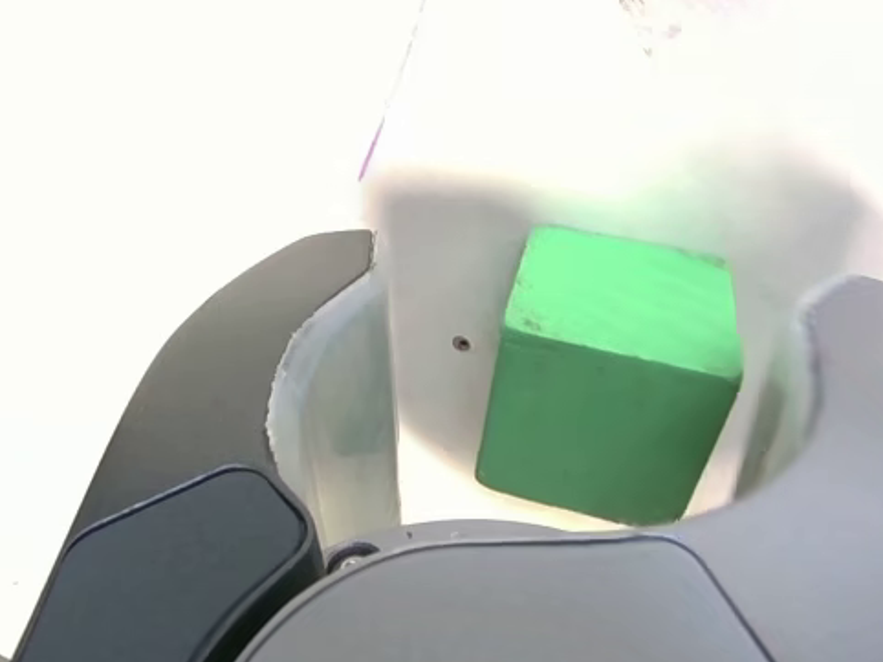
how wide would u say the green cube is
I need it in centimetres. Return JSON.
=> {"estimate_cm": 4.0}
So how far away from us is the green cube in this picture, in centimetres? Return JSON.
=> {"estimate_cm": 12.4}
